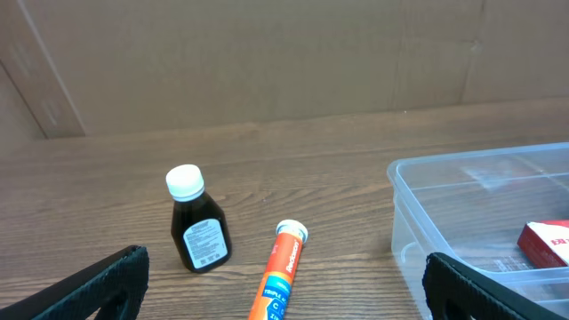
Q: Would you mind estimating how wide the dark bottle is?
A. 46mm B. 66mm
A: A.
Q: the white cap @ (184, 180) how wide
A. 56mm B. 29mm C. 15mm D. 8mm
A: B.
